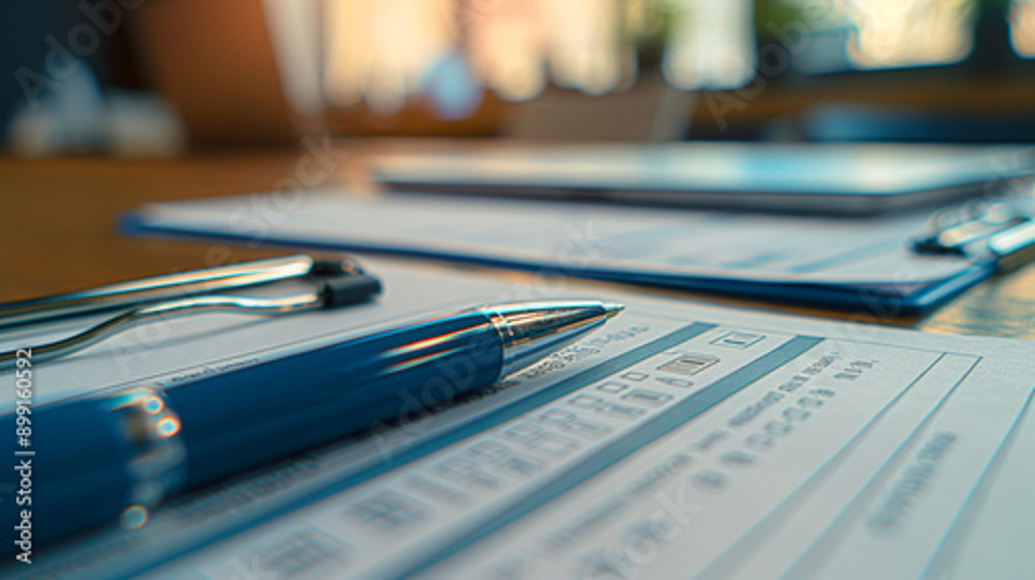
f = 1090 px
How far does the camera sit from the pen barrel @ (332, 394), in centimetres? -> Around 14.6 cm.
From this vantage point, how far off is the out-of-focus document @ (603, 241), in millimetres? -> 284 mm from the camera.
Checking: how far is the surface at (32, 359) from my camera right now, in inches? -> The camera is 6.9 in from the surface at (32, 359).
